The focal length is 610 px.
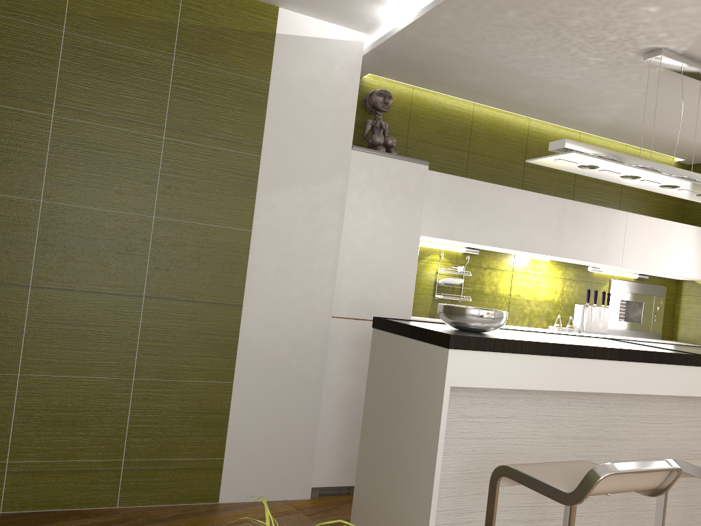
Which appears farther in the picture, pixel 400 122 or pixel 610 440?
pixel 400 122

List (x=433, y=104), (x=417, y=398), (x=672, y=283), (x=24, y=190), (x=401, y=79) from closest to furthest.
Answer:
(x=417, y=398), (x=24, y=190), (x=401, y=79), (x=433, y=104), (x=672, y=283)

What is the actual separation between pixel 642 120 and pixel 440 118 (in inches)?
56.9

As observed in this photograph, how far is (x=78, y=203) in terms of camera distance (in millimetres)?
2986

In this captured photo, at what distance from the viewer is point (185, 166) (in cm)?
319

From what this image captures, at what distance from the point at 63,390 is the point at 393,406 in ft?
5.36

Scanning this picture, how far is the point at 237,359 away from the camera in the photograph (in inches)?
131

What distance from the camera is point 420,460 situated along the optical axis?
2382 mm

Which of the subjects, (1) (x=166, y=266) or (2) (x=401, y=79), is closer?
(1) (x=166, y=266)

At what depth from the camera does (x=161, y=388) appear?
3.17 meters

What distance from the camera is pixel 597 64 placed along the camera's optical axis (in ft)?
11.3

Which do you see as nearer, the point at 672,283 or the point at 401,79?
the point at 401,79

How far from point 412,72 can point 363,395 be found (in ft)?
6.78

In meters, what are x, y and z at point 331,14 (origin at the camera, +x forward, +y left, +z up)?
(3.40, 0.11, 1.39)

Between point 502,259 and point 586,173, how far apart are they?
5.04 feet

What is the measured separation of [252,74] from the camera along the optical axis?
3.32 metres

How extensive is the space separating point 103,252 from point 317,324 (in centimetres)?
122

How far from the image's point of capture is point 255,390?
3.38 metres

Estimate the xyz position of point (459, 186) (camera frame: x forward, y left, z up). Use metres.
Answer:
(4.06, -0.73, 0.51)

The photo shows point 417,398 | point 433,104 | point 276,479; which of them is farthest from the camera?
point 433,104

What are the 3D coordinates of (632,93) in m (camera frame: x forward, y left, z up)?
(3.83, -1.78, 1.07)

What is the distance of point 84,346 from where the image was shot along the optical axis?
301 cm

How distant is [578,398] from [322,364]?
142 centimetres
